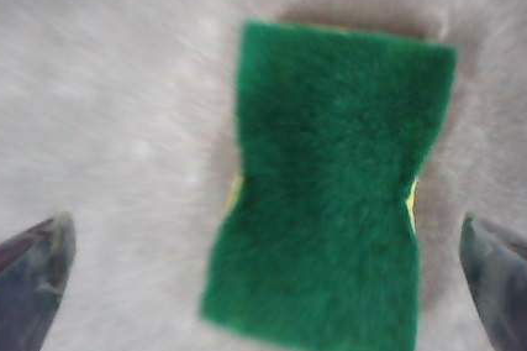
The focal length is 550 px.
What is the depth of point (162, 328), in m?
0.209
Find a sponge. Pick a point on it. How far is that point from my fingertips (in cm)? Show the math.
Where the fingertips would meet: at (269, 228), depth ≈ 13.4 cm
Sponge: at (328, 184), depth ≈ 17.1 cm
Forward = object depth - fingertip depth = 17.1 - 13.4 = 3.7 cm
Right of the fingertips ≈ 1.8 cm
Down from the fingertips ≈ -0.6 cm
Straight-line distance = √(forward² + right² + down²) = √(3.7² + 1.8² + (-0.6)²) = 4.2 cm
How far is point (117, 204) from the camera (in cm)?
21.3
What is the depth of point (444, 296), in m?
0.195
